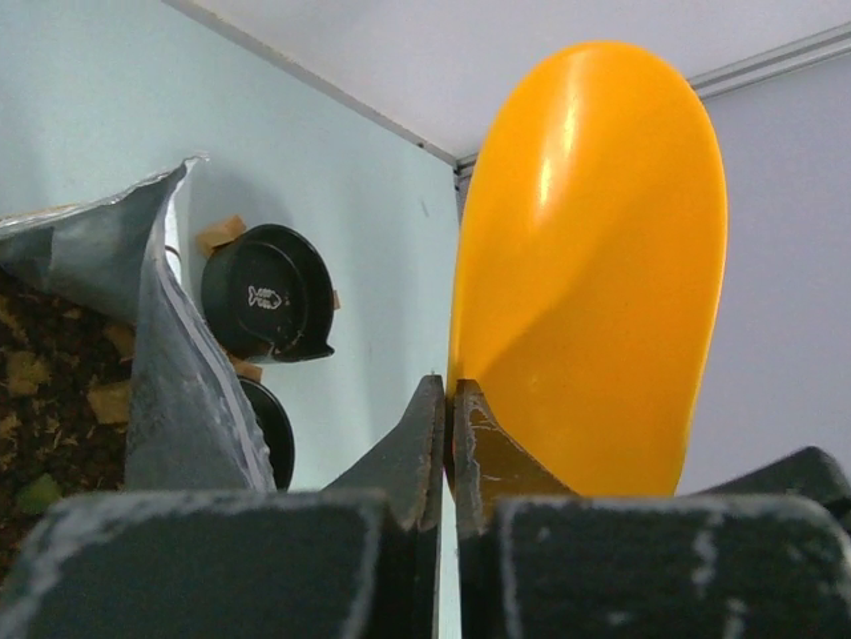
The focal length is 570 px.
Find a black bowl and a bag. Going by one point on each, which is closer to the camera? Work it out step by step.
Black bowl: at (266, 278), depth: about 54.3 cm
Bag: at (85, 252), depth: about 20.0 cm
Depths: 20.0 < 54.3
Closer: bag
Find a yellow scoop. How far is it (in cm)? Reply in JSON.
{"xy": [591, 260], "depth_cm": 14.1}
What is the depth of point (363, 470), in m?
0.09
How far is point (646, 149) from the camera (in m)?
0.13
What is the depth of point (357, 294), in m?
0.69
